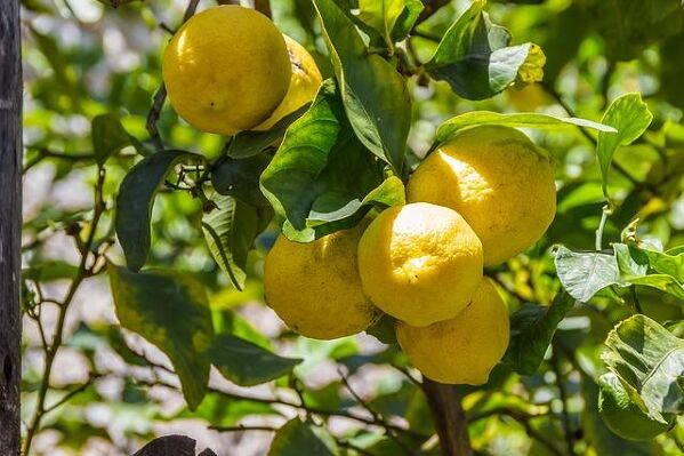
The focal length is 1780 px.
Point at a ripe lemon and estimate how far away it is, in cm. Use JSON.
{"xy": [491, 188], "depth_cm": 90.1}
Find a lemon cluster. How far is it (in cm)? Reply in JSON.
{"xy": [426, 256], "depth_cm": 85.6}
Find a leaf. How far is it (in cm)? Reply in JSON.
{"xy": [513, 122], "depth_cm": 91.3}
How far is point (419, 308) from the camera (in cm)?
86.7
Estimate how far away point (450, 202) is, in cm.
90.1
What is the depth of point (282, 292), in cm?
92.7
